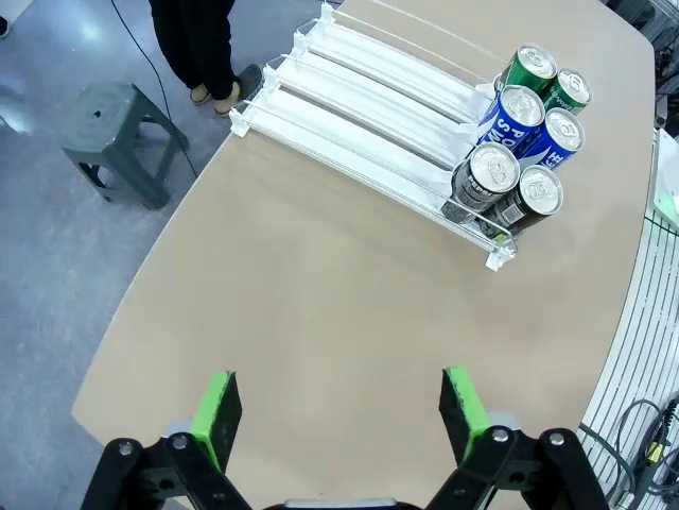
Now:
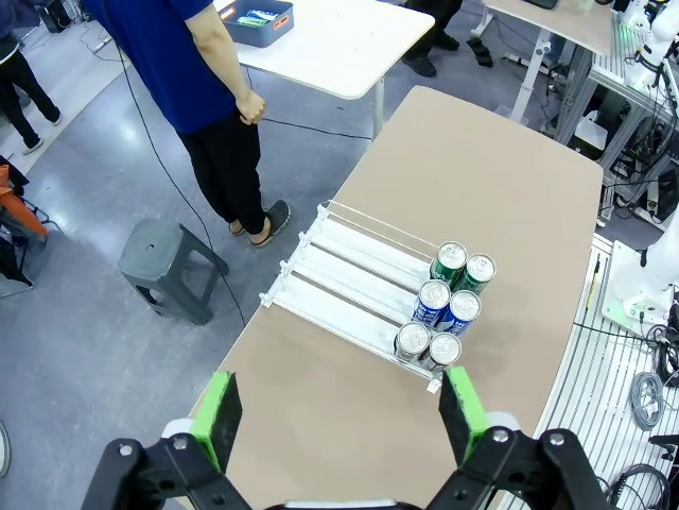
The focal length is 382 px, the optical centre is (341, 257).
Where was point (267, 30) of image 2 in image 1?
out of view
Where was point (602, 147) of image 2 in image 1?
hidden
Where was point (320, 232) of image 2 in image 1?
[324, 38]
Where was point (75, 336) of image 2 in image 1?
[17, 238]
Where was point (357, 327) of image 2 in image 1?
[382, 166]
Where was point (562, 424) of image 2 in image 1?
[619, 332]
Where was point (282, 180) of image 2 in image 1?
[257, 46]
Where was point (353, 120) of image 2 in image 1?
out of view
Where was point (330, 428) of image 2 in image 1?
[342, 324]
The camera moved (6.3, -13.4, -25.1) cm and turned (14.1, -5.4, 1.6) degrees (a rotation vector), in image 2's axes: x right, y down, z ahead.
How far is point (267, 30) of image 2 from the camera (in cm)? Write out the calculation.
Match in image 1: out of view, so can't triangulate
Estimated depth ≈ 110.5 cm
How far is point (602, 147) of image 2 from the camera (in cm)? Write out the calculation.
Match in image 1: hidden, so can't triangulate
Estimated depth ≈ 170.8 cm
